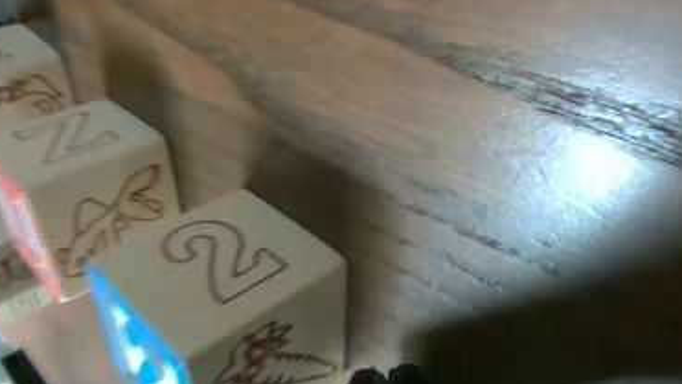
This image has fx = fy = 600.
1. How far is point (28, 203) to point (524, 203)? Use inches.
3.7 in.
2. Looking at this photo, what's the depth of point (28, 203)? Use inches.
4.5 in.
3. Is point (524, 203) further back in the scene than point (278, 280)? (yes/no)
No.
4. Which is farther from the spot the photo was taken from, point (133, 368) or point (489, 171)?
Point (133, 368).
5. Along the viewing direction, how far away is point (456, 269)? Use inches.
3.0 in.
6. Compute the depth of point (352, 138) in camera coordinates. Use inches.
3.2 in.
